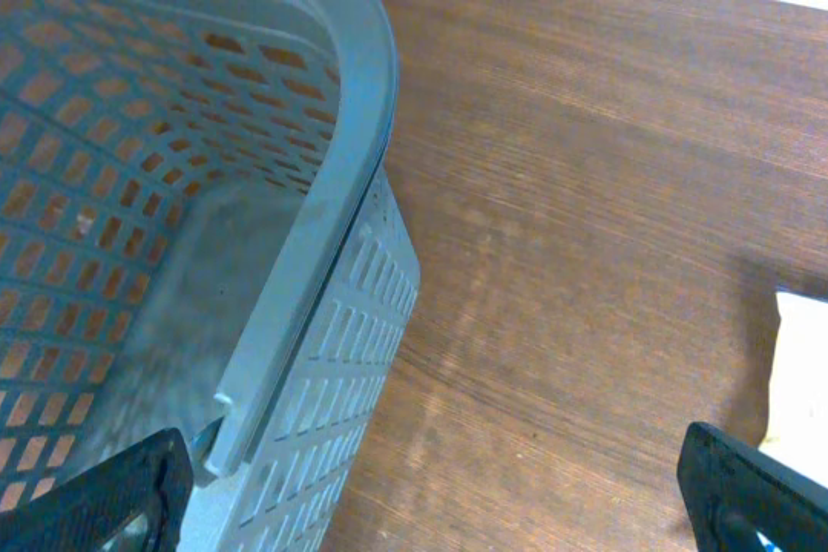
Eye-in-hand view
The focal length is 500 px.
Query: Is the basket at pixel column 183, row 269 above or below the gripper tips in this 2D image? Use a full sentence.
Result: In the 2D image, the basket at pixel column 183, row 269 is above the gripper tips.
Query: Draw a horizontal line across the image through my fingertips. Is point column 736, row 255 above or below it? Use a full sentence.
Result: In the image, point column 736, row 255 is above the fingertips.
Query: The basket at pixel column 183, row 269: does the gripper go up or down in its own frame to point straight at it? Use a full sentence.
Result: To aim directly at the basket at pixel column 183, row 269, the end effector must shift, in its own frame, down.
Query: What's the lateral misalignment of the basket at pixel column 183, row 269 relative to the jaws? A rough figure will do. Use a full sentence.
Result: I need to move sideways to line up with the basket, and the move is 0.23 m to the left.
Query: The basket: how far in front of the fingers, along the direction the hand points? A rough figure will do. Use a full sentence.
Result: In the gripper's forward direction, the gap from the tips to the basket measures 0.33 m.
